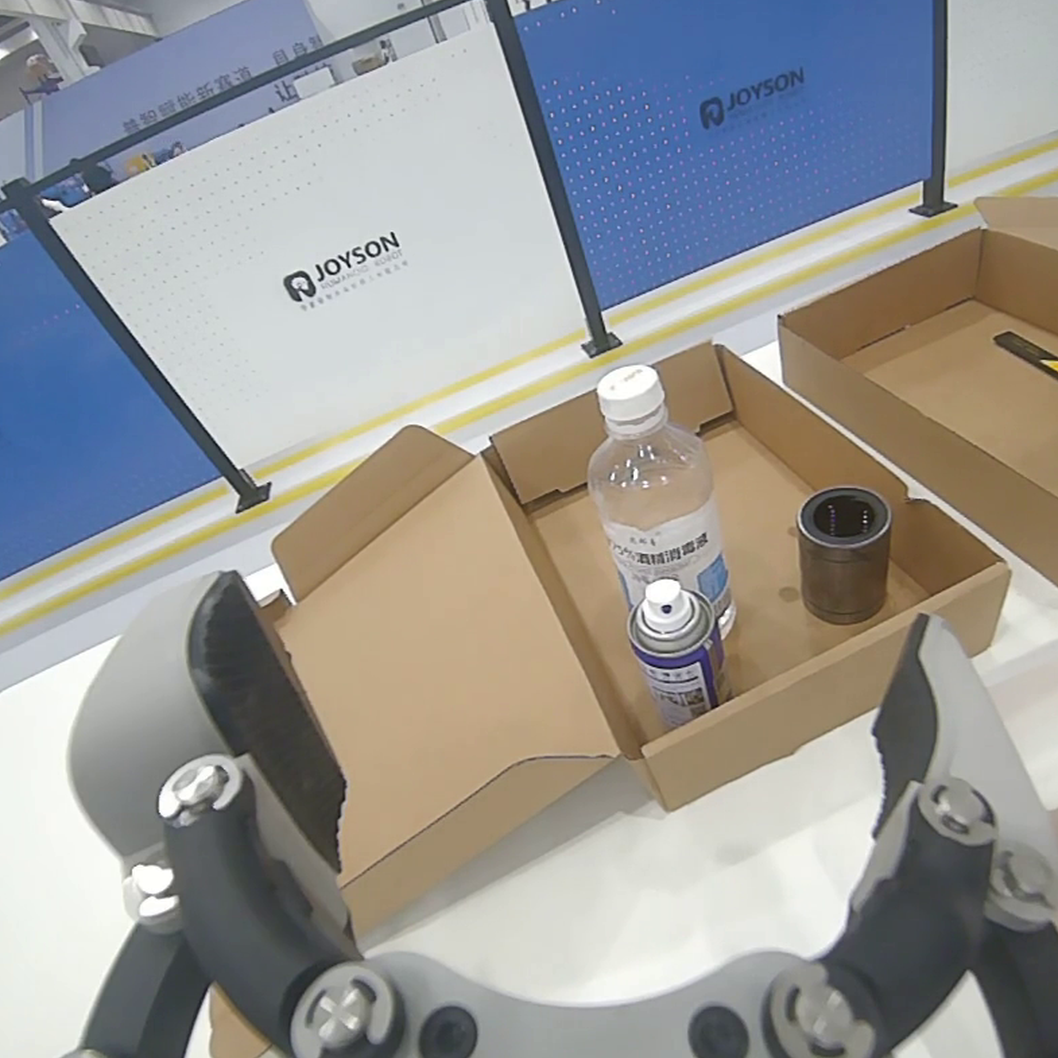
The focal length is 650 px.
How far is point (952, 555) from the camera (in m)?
0.355
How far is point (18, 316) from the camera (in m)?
1.925
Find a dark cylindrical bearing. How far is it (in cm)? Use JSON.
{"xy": [845, 551], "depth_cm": 35.1}
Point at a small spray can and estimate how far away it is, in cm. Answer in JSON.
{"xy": [678, 658], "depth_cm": 30.6}
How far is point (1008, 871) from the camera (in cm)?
7.8
